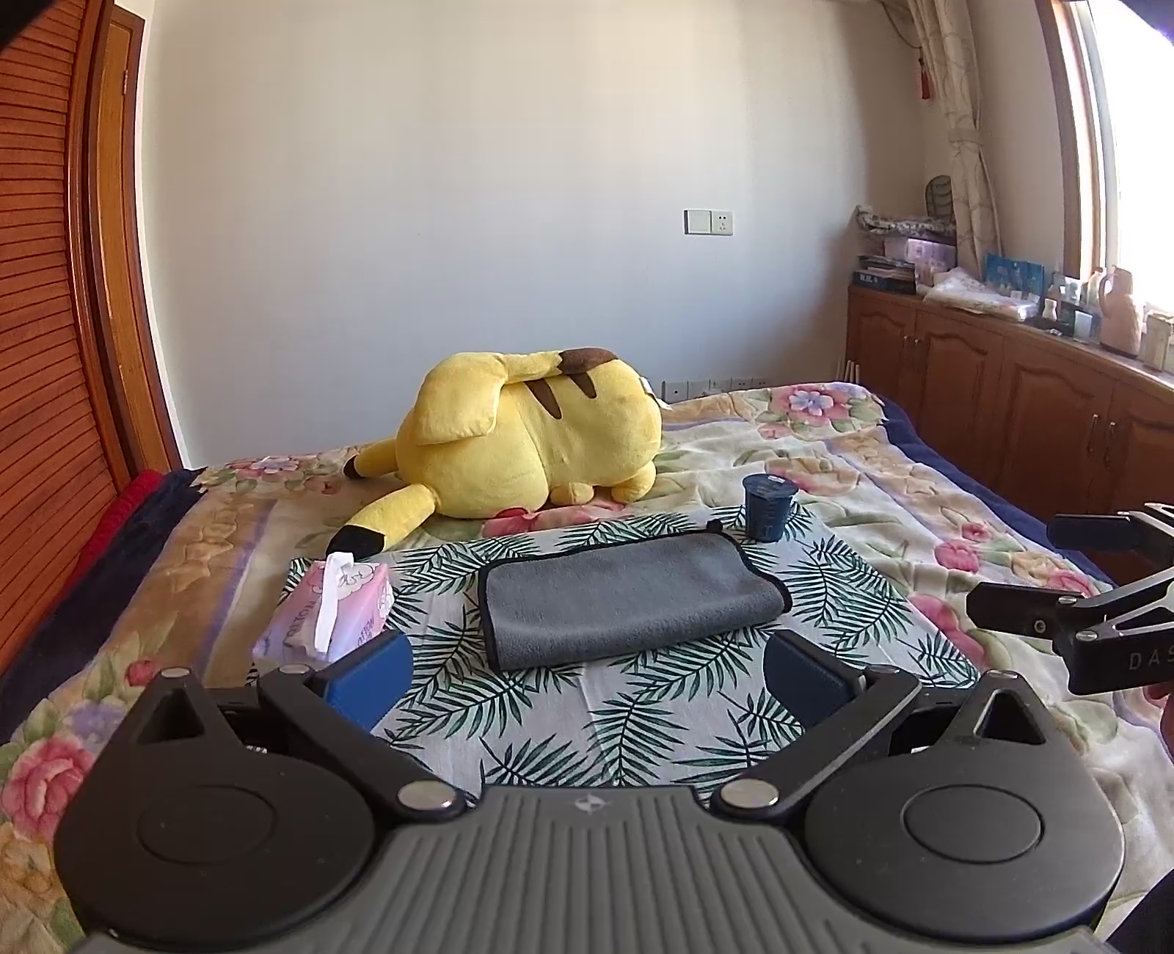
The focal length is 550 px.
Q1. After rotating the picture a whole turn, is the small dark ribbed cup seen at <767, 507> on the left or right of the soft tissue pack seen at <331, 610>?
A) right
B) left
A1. A

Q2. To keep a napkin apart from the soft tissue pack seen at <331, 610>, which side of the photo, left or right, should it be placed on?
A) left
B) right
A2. B

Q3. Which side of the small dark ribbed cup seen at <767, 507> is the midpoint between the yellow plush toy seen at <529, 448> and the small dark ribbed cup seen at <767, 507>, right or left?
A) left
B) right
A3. A

